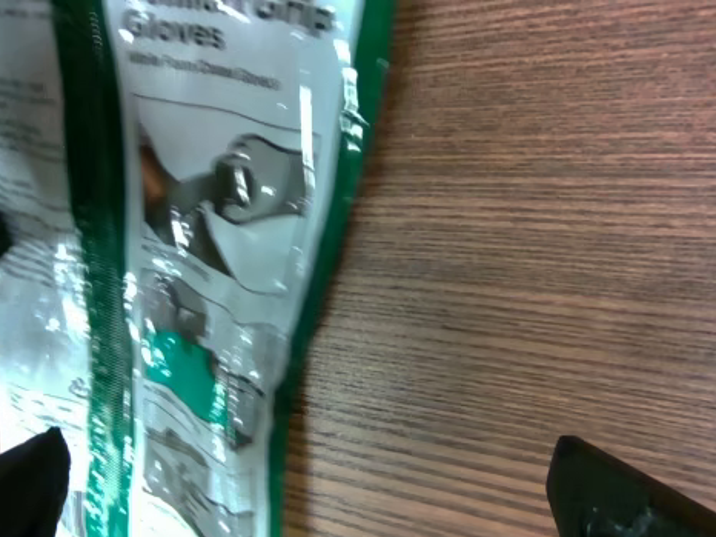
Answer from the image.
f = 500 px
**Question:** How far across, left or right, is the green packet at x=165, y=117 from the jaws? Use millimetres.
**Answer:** 36 millimetres left.

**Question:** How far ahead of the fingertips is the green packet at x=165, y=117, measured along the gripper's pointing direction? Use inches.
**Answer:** Looks like 2.2 inches.

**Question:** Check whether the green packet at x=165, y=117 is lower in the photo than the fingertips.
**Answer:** No.

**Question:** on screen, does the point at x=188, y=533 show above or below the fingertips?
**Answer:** In the shot, the point at x=188, y=533 is below the fingertips.

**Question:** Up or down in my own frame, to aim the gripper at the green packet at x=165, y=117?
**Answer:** You'd move up.

